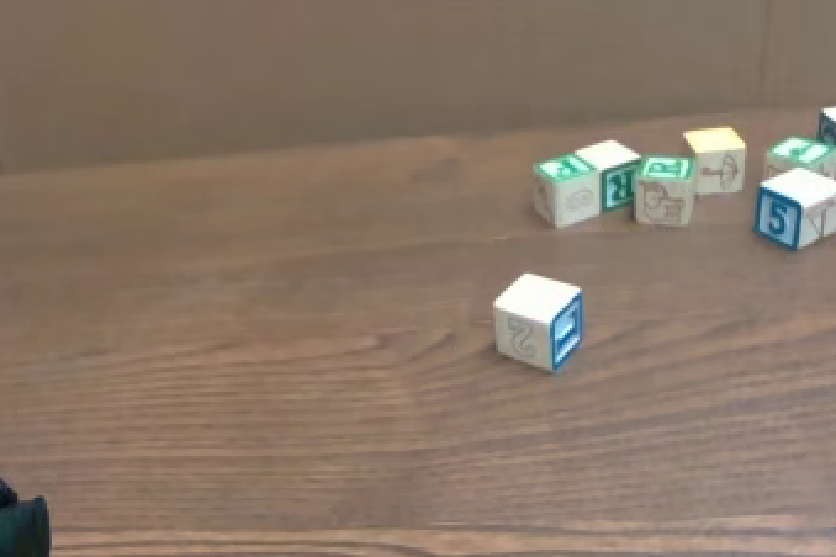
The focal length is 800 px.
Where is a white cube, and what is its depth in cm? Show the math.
Location: (541, 324)
Edges: (495, 306), (584, 336)
Size in the image = √((584 − 495)² + (336 − 306)²) = 94 px
True size ≈ 4.4 cm
Distance = focal length × true size / size in the image = 800 × 4.4 / 94 = 37.4 cm
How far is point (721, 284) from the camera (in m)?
0.405
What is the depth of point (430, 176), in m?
0.560
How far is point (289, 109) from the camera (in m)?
0.647
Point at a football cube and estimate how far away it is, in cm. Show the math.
Location: (797, 195)
Edges: (786, 245), (811, 170)
Size in the image = √((811 − 786)² + (245 − 170)²) = 79 px
True size ≈ 4.2 cm
Distance = focal length × true size / size in the image = 800 × 4.2 / 79 = 42.5 cm
